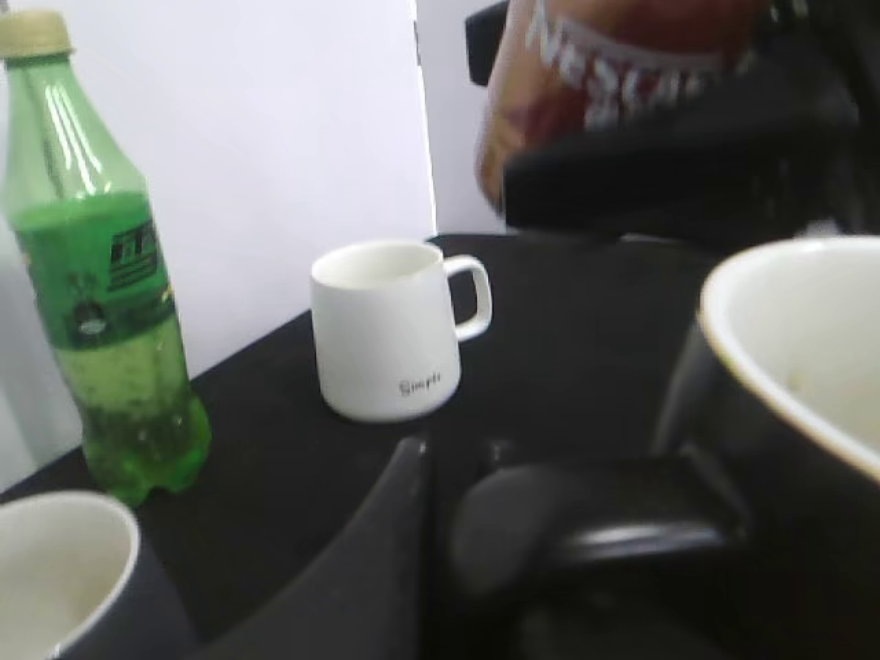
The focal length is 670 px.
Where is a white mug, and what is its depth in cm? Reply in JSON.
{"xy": [393, 330], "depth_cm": 39.4}
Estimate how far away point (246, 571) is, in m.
0.306
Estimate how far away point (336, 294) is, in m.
0.393
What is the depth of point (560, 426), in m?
0.389
